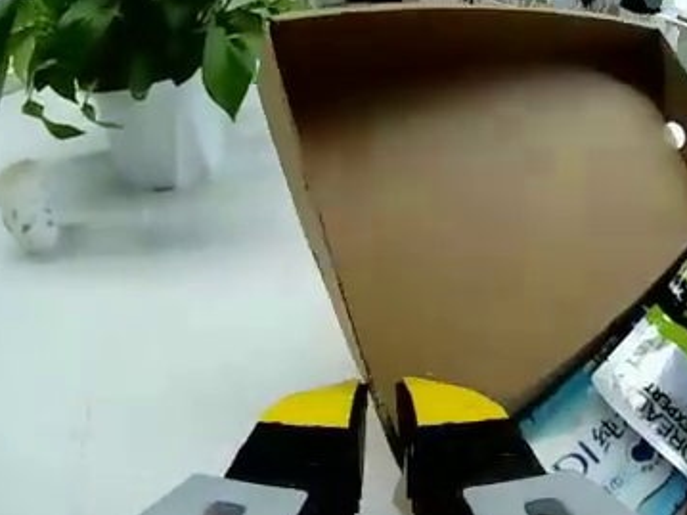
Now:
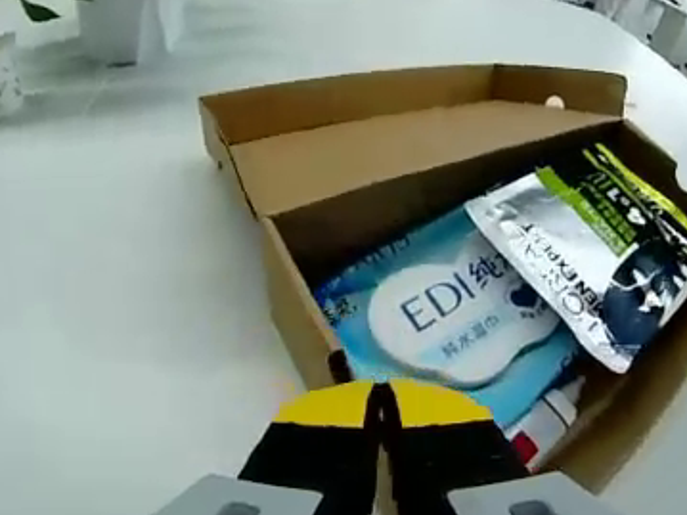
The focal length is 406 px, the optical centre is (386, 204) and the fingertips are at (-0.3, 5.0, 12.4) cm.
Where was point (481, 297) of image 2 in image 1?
[605, 460]
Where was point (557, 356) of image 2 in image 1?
[671, 499]
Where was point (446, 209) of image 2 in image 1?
[568, 376]
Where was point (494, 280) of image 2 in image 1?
[616, 441]
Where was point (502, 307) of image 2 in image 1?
[624, 466]
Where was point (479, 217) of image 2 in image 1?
[600, 380]
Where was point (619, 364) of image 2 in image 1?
out of view
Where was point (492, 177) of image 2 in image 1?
[609, 334]
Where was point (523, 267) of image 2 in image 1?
[639, 422]
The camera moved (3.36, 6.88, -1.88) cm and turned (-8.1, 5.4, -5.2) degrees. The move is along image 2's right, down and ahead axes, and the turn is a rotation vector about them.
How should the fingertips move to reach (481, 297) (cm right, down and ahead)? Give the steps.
In image 1: (605, 460)
Lens distortion: too large to triangulate
Estimated depth: about 19.3 cm
Right of the camera: about 4.7 cm
Down from the camera: about 4.6 cm
Offset = (right, down, depth) - fingertips = (4.7, 4.6, 19.3) - (-0.3, 5.0, 12.4) = (5.0, -0.4, 6.9) cm
Would closing now pinch that exact spot? no
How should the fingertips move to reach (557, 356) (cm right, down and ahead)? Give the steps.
In image 1: (671, 499)
Lens distortion: too large to triangulate
Estimated depth: about 17.9 cm
Right of the camera: about 8.5 cm
Down from the camera: about 7.6 cm
Offset = (right, down, depth) - fingertips = (8.5, 7.6, 17.9) - (-0.3, 5.0, 12.4) = (8.8, 2.6, 5.5) cm
Would closing now pinch that exact spot? no
